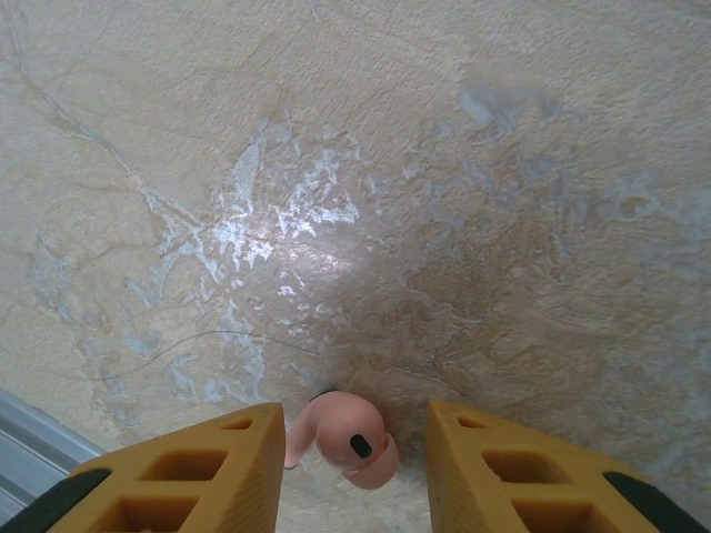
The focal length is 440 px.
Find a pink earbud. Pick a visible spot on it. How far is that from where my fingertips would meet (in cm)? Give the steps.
Where the fingertips would meet: pixel (356, 421), depth ≈ 9.4 cm
Pink earbud: pixel (347, 426), depth ≈ 9.1 cm
Forward = object depth - fingertip depth = 9.1 - 9.4 = -0.3 cm
Right of the fingertips ≈ -0.2 cm
Down from the fingertips ≈ 0.0 cm
Straight-line distance = √(forward² + right² + down²) = √((-0.3)² + (-0.2)² + 0.0²) = 0.4 cm
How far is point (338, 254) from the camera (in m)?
0.09
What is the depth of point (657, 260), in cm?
7.3
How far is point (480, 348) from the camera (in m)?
0.09
